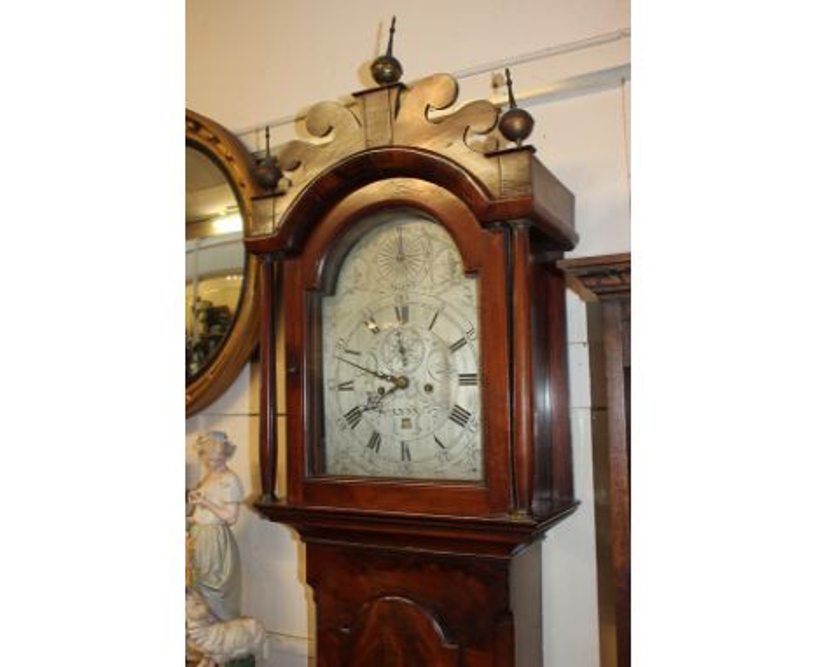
The camera depth at the mirror frame at (249,297) is 2.06 meters.
The physical length of the clock dial at (402,357) comes to roughly 0.40 meters.
Width-wise, the mahogany clock case at (502,325) comes in at 0.58 meters.
